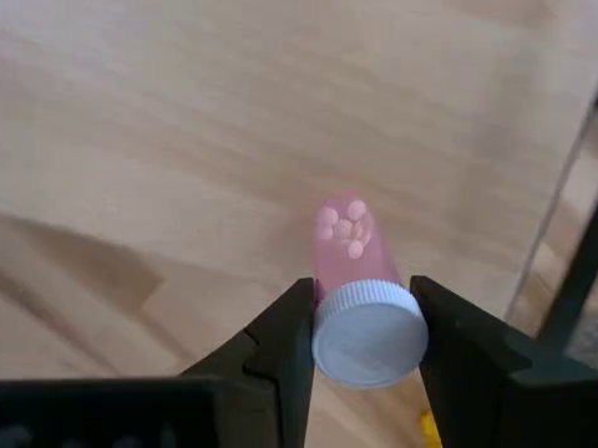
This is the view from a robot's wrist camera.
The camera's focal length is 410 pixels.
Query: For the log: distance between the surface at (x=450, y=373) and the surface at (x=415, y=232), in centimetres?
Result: approximately 8.2 centimetres
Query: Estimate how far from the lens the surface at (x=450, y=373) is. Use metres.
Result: approximately 0.075 metres
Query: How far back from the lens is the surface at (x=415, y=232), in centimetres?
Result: approximately 15.1 centimetres
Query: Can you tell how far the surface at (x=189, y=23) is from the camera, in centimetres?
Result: approximately 13.7 centimetres
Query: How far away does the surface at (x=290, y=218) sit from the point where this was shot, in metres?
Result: approximately 0.150 metres
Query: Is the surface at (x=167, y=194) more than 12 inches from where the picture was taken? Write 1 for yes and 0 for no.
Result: 0
